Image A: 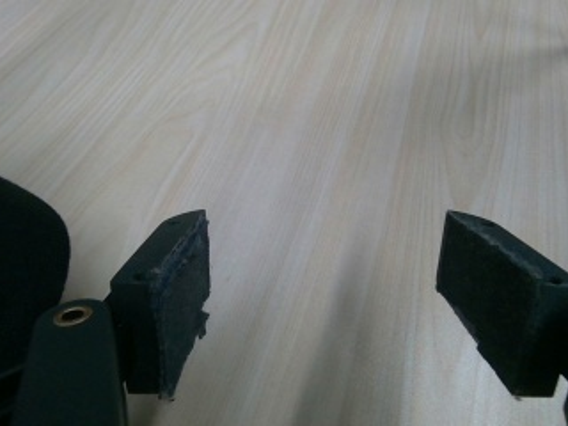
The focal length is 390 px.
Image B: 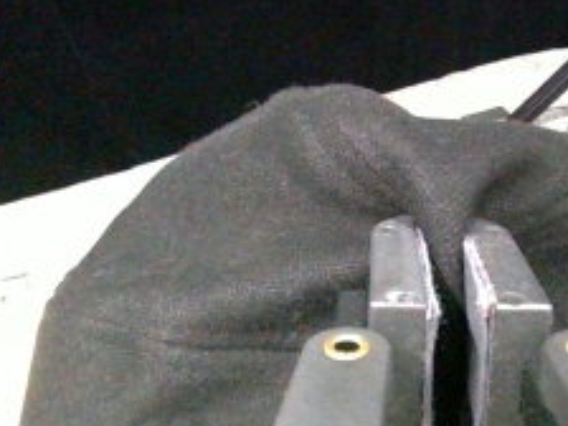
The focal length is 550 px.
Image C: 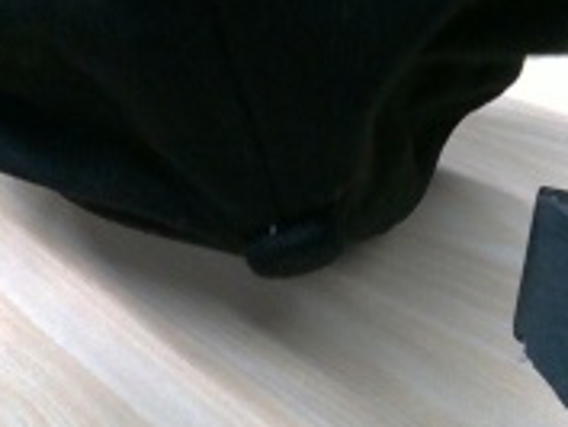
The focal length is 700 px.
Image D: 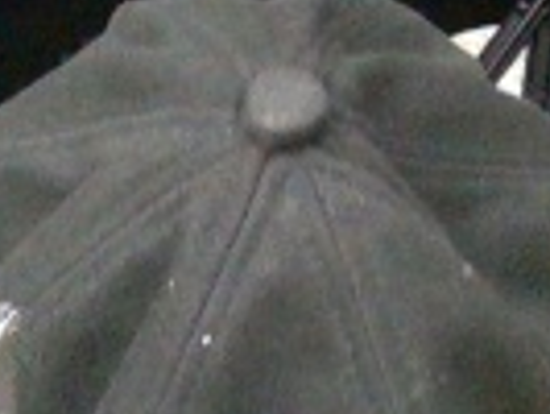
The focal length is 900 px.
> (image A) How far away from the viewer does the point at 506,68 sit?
Somewhere near 256 millimeters.
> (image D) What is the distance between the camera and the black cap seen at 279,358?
182 millimeters or so.
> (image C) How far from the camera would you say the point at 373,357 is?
Roughly 223 millimeters.
